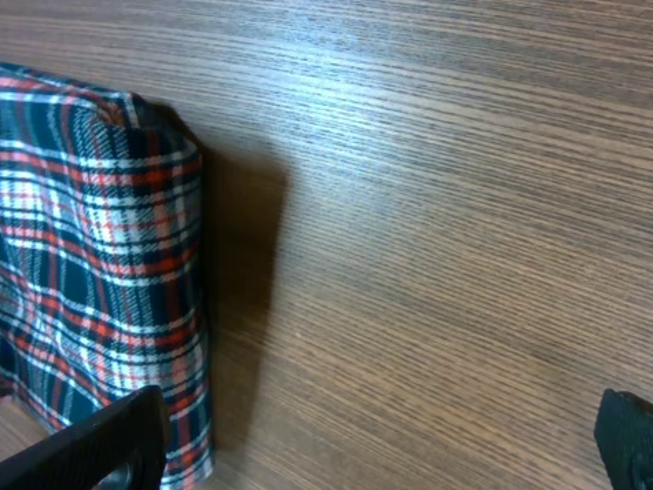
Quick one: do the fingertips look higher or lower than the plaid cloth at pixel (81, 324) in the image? Lower.
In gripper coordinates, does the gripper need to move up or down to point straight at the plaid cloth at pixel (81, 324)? down
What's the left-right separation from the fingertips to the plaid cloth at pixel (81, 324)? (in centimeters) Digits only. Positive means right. -15.4
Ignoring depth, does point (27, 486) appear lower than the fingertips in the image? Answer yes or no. Yes.
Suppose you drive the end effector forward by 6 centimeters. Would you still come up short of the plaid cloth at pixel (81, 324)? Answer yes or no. Yes.
